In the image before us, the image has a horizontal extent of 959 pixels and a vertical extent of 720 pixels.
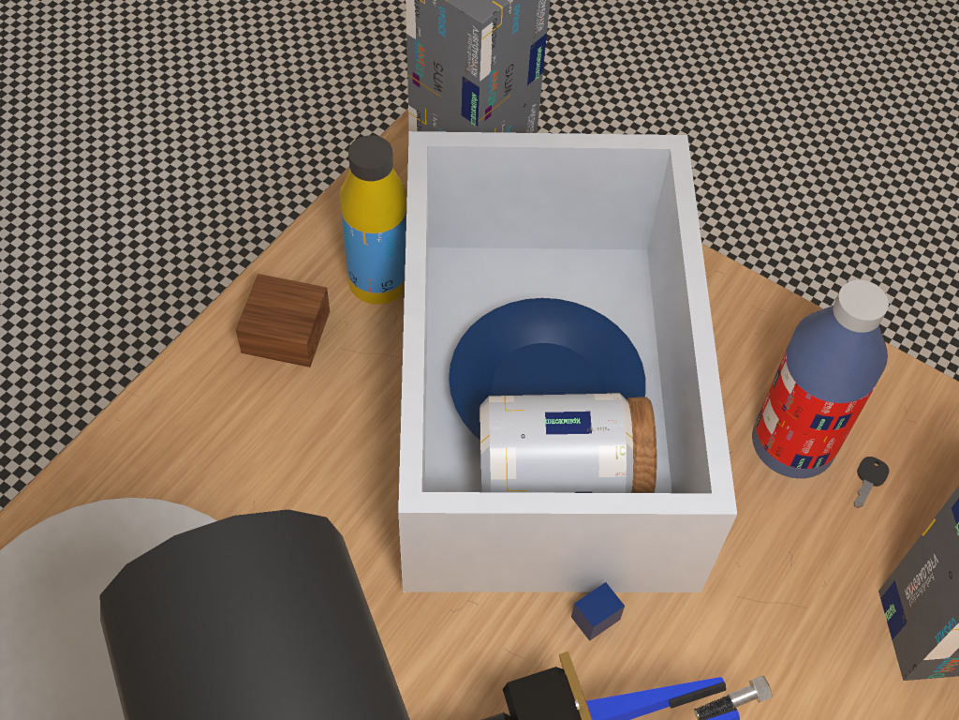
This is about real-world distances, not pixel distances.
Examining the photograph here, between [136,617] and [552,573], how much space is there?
17.89 inches

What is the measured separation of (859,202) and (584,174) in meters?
1.397

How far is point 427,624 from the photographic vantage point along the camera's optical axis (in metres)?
0.830

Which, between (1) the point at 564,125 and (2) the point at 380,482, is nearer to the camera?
(2) the point at 380,482

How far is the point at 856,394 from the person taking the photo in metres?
0.801

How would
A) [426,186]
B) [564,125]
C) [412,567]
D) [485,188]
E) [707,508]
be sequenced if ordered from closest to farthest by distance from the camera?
[707,508] < [412,567] < [426,186] < [485,188] < [564,125]

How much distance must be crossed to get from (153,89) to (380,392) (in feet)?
5.052

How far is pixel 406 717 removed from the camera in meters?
0.406

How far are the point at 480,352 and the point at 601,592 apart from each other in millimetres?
206

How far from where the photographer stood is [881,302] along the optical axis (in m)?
0.764

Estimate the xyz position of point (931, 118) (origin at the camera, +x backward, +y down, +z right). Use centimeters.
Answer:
(-230.0, -43.9, 82.3)

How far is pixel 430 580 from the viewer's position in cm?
82.6

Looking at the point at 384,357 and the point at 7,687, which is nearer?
the point at 7,687

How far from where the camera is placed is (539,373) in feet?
3.048

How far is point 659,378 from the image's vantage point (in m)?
0.935

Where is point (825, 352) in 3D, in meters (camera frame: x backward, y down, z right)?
(-0.787, -0.004, 0.216)

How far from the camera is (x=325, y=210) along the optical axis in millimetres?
1015
